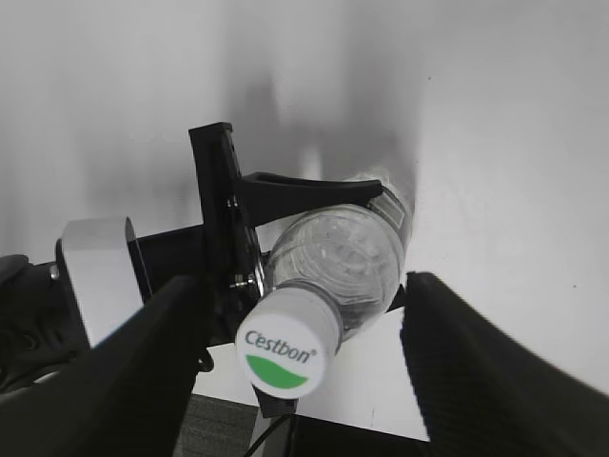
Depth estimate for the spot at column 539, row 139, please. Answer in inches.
10.8
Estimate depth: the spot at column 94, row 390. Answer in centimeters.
7.1
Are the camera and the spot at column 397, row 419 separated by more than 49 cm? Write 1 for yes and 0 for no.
0
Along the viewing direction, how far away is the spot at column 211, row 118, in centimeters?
33.4
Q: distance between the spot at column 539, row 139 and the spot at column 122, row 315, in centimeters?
24.1
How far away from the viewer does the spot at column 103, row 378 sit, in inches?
3.0
